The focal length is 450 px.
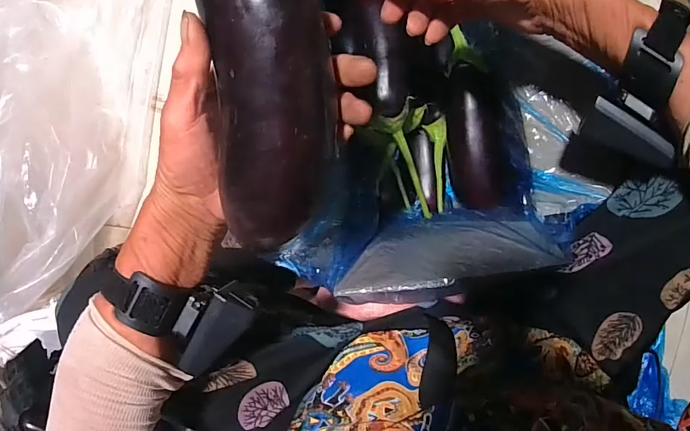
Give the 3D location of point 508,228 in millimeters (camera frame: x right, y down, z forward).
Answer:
(141, 12, 369)

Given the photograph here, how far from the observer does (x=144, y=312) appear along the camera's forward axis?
0.25 metres

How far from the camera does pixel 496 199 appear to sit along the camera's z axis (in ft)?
1.55

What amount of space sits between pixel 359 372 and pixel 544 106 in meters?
0.29

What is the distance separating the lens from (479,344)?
381 millimetres

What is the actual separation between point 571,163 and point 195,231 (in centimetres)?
30.4

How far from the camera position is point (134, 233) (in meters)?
0.25

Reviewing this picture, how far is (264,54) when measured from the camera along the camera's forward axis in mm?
206

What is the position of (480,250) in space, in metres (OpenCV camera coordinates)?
(0.108, 0.027, 0.345)

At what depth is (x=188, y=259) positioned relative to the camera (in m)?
0.27

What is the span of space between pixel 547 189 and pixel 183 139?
298 mm

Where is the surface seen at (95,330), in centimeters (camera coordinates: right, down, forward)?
(-15.5, 7.7, 25.0)

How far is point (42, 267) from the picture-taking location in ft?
2.14

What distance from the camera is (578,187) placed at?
346mm

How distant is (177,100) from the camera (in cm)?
22.3
